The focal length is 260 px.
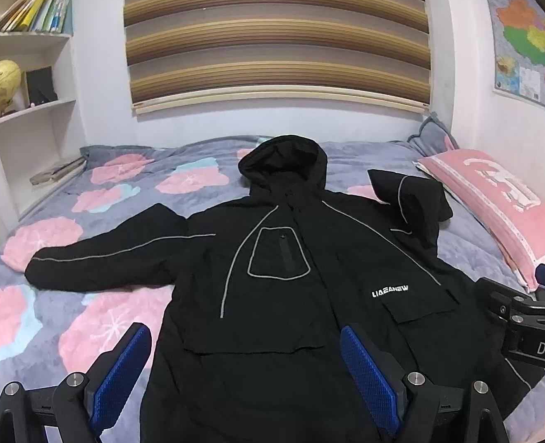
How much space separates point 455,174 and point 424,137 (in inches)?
14.31

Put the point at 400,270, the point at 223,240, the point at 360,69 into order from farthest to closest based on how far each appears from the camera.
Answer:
1. the point at 360,69
2. the point at 223,240
3. the point at 400,270

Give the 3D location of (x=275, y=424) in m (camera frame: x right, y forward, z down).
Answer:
(0.009, 0.200, 0.203)

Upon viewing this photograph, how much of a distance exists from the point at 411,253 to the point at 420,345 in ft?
0.753

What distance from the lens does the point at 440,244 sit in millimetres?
503

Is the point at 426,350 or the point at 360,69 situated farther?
the point at 360,69

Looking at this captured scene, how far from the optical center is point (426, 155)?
0.977m

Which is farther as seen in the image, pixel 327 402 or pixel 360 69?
pixel 360 69

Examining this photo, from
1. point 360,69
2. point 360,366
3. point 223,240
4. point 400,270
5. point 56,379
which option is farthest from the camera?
point 360,69

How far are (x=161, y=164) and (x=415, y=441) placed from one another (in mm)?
1075

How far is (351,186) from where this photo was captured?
0.769m

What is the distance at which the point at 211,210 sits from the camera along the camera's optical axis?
1.941 ft

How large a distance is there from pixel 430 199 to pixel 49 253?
0.835m

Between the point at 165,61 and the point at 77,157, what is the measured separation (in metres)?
0.616

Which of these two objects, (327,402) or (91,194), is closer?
(327,402)

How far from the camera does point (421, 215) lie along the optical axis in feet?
1.490

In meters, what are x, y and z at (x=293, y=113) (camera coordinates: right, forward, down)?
(0.098, 1.048, -0.470)

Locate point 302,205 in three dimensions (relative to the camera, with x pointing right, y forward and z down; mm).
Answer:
(74, 629, -40)

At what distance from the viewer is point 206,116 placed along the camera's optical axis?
1.025m

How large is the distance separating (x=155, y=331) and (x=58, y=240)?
1.529ft

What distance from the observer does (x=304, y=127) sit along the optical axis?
3.542ft

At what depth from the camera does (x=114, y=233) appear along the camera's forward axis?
50.1 centimetres

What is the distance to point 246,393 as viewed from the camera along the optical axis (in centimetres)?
23.2
